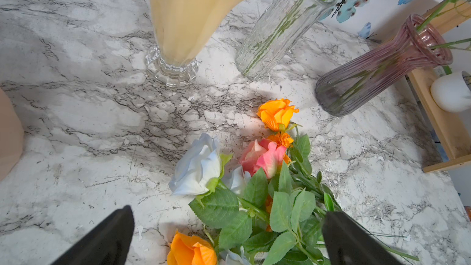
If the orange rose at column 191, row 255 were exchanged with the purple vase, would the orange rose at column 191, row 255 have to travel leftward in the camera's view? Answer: no
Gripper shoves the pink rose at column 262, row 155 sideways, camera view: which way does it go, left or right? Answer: right
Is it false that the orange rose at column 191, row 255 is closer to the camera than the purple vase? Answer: no
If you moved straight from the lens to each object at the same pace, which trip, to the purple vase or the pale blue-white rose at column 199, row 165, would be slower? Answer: the purple vase
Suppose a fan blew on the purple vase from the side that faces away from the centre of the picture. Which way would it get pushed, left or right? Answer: left
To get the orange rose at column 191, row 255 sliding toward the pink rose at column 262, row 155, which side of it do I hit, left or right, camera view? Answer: left
